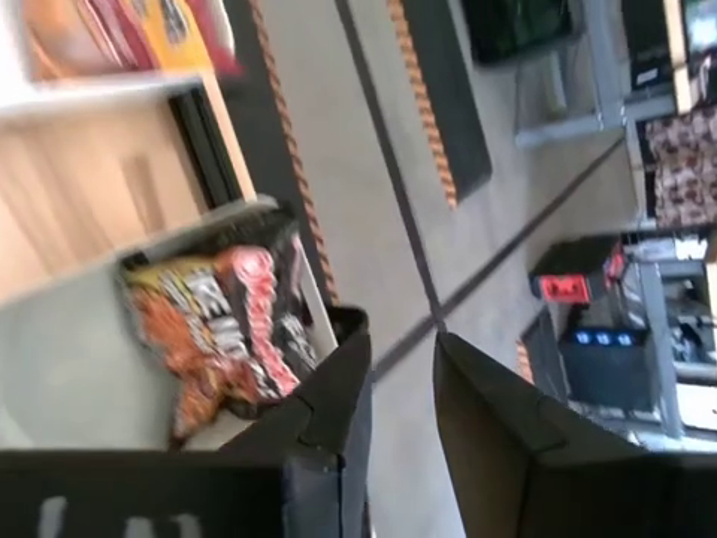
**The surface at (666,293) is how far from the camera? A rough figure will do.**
255 cm

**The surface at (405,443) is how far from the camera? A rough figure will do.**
177 cm

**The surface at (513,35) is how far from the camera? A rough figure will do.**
230 cm

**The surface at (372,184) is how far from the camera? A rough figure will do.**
174 cm

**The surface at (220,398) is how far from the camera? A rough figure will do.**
30 cm

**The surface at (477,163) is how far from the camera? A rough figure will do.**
230 cm

